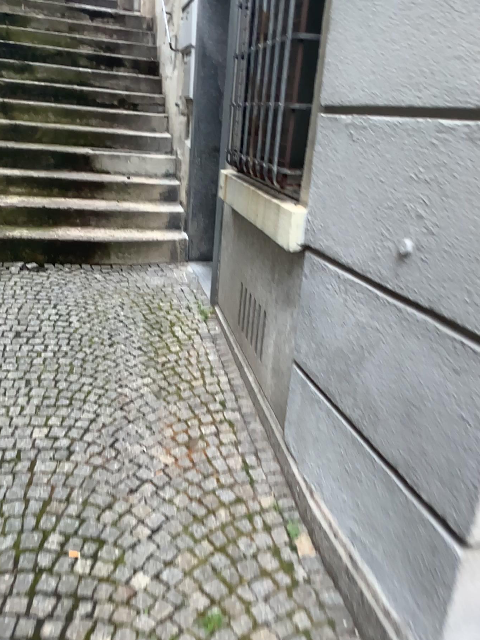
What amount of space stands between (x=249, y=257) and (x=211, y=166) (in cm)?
173

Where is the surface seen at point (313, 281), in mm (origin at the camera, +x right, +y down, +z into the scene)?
(226, -120, 1753)

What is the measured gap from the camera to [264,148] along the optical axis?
211 centimetres

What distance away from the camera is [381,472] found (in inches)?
54.9

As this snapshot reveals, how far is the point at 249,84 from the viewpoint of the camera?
7.55 feet

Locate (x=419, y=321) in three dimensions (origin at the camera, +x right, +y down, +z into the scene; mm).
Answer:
(391, 3, 1234)

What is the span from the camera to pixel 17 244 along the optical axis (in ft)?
12.9

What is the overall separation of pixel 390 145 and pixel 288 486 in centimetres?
116

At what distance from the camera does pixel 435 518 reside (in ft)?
3.95

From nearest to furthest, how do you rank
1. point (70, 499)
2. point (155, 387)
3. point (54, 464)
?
point (70, 499)
point (54, 464)
point (155, 387)

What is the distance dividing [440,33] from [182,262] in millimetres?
3153

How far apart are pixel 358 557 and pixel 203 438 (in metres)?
0.81

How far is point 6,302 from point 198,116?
1984 mm

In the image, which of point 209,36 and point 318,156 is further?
point 209,36

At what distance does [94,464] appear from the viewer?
6.44 feet

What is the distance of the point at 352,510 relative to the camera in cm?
153

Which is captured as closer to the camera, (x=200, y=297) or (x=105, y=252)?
(x=200, y=297)

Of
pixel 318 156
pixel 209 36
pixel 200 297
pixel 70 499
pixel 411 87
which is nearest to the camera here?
pixel 411 87

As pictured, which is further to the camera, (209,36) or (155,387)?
(209,36)

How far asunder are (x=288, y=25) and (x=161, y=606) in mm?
1722

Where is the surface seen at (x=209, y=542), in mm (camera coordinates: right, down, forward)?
(-92, 663, 1700)

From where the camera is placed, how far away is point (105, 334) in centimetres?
291

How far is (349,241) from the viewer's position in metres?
1.52
